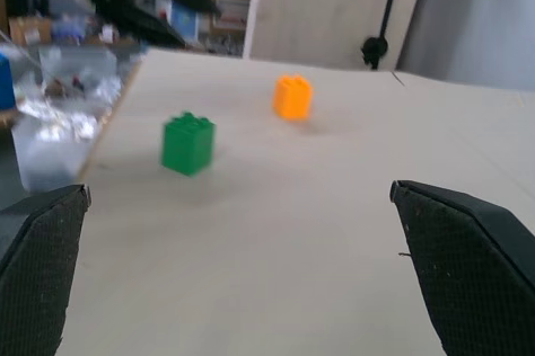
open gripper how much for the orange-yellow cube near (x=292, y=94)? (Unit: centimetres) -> 4.0 centimetres
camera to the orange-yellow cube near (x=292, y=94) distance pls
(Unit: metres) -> Approximately 0.484 metres.
